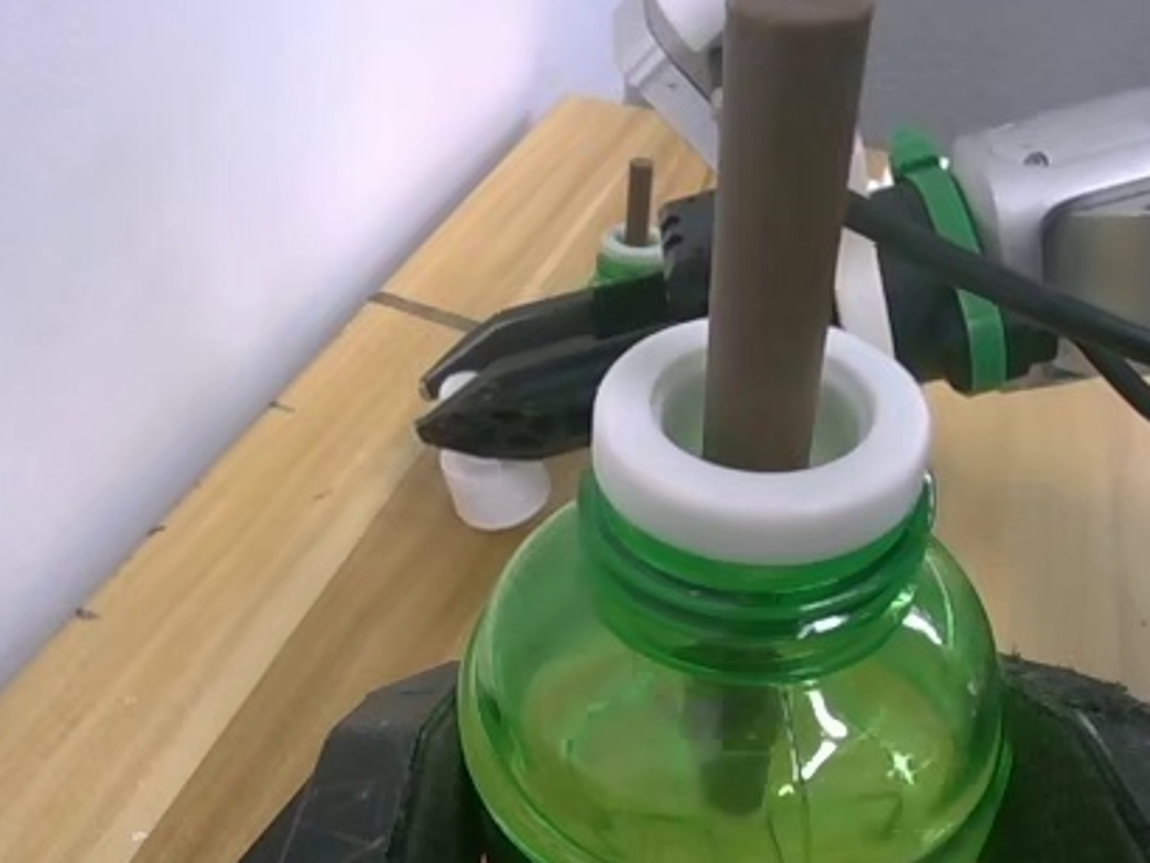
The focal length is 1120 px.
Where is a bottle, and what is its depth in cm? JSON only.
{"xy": [729, 681], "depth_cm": 7.3}
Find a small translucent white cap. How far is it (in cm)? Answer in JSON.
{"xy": [499, 493], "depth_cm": 29.5}
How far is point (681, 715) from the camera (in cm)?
7.4
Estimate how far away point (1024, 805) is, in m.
0.081
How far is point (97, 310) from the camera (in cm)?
27.1
